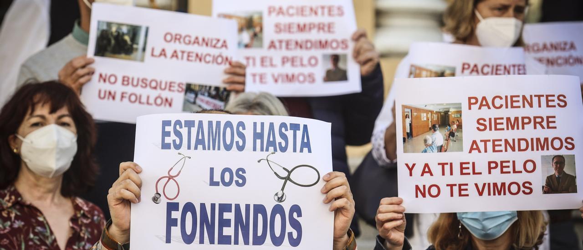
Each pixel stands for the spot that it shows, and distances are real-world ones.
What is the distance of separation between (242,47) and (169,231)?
1965mm

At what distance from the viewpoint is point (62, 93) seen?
396cm

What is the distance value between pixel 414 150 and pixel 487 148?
0.32 metres

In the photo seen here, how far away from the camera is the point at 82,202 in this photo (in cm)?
396

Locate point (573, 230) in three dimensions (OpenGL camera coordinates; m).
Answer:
(1.98, -0.74, -5.18)

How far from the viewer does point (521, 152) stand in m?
3.23

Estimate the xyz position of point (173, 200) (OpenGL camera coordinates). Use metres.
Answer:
(-0.46, -0.29, -2.90)

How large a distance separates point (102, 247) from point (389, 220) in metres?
1.18

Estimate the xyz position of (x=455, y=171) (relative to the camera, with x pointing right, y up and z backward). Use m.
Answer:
(0.71, -0.20, -3.20)

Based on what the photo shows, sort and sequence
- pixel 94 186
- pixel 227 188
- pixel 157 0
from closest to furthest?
pixel 227 188, pixel 94 186, pixel 157 0

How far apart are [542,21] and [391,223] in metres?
4.15

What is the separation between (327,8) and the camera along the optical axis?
4.70 meters

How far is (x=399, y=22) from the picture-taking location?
23.0ft

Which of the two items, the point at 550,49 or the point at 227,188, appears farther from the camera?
the point at 550,49

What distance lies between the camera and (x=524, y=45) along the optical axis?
460 cm

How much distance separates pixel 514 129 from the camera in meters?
3.24

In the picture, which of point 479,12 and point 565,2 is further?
point 565,2

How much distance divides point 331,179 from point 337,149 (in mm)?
1530

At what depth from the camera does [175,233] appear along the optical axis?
9.46 ft

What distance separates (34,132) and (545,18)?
4.61 metres

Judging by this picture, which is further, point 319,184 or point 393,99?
point 393,99

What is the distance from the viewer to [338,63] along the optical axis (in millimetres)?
4633

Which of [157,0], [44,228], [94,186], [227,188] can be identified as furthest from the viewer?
[157,0]
